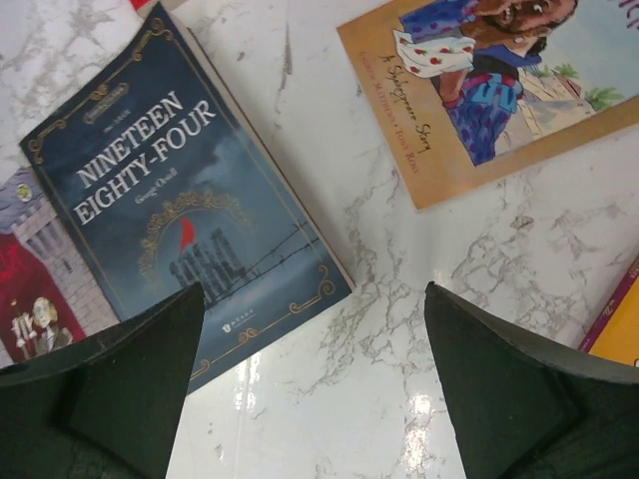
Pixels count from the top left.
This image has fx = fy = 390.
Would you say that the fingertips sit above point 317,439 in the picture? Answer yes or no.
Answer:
Yes.
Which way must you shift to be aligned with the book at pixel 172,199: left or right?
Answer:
Left.
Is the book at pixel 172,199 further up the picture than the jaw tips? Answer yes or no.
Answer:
Yes.
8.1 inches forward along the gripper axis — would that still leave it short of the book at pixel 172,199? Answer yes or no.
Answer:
No.
